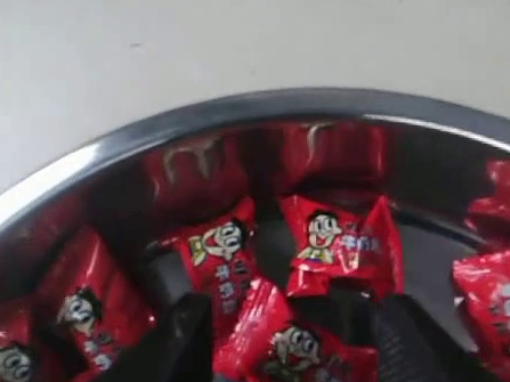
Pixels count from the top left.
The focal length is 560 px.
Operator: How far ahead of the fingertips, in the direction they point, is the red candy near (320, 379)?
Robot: 1.3 centimeters along the approach axis.
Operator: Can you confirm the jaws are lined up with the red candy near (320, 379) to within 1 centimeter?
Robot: no
